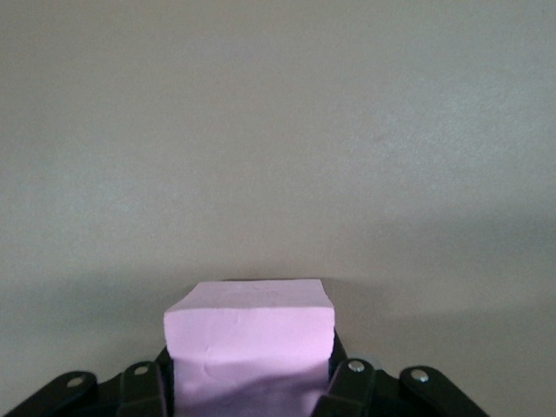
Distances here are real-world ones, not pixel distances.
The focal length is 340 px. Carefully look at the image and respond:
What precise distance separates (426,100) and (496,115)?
3.9 cm

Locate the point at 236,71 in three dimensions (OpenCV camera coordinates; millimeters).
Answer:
(-25, -80, 193)

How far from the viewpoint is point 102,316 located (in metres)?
0.193

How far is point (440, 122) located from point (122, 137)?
0.182 meters

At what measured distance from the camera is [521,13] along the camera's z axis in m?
0.186

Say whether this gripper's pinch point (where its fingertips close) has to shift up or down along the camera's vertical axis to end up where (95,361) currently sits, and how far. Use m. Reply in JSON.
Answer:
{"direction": "down", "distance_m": 0.028}

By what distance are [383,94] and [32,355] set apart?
25.3 centimetres

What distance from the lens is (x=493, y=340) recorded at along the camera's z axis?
18.2 centimetres

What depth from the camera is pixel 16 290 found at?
196 mm

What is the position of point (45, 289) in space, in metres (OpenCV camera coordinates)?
(-0.138, 0.047, 0.196)

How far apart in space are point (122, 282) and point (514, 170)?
0.753ft

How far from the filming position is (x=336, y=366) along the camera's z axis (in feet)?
0.387

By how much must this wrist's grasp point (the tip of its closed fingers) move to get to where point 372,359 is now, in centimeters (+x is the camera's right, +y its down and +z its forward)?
(6.2, 2.3, 2.1)

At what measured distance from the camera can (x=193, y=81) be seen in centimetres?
19.4

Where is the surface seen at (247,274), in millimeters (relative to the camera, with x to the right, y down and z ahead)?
(-19, 36, 190)

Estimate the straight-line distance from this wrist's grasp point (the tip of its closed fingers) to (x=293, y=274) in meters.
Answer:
0.038

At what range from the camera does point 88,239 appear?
0.195m

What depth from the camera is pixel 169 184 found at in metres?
0.193

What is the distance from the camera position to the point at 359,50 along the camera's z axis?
0.190m

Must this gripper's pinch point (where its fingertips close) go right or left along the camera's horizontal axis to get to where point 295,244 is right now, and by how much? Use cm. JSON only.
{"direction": "right", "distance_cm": 2.0}

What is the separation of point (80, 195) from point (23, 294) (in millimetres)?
68

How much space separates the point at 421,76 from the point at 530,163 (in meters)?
0.077
